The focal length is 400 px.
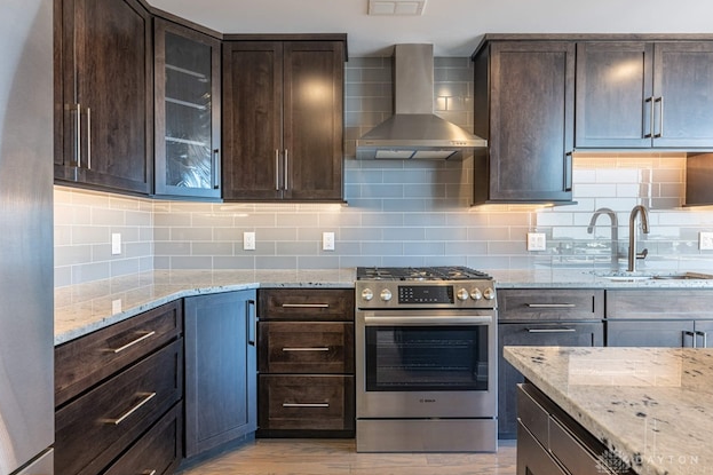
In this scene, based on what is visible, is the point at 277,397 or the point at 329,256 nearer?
the point at 277,397

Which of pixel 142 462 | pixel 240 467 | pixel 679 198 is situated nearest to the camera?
pixel 142 462

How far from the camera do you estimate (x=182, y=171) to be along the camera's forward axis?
2.23 meters

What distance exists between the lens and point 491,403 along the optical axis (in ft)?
7.00

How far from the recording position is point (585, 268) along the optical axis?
2.71 m

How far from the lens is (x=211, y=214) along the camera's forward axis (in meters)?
2.70

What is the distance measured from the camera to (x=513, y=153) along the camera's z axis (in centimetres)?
238

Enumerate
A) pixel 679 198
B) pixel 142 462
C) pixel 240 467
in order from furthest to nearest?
pixel 679 198, pixel 240 467, pixel 142 462

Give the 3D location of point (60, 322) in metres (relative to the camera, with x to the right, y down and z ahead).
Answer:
(-0.89, 0.25, 1.22)

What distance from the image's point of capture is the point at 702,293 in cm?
214

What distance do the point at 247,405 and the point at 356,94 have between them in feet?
6.58

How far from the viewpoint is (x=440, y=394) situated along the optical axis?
2133 millimetres

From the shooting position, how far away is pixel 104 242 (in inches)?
86.2

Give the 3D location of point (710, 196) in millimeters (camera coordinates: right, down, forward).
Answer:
(2183, -254, 2491)

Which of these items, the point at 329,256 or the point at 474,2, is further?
the point at 329,256

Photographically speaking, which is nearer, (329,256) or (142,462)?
(142,462)

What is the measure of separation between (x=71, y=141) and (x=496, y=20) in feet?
6.97

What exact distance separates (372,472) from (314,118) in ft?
6.30

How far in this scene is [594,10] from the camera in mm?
2118

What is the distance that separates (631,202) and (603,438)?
2581 mm

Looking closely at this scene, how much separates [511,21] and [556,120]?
621 mm

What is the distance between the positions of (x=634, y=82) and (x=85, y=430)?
308 centimetres

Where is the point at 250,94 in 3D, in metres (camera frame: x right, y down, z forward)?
(-0.63, -0.84, 2.38)
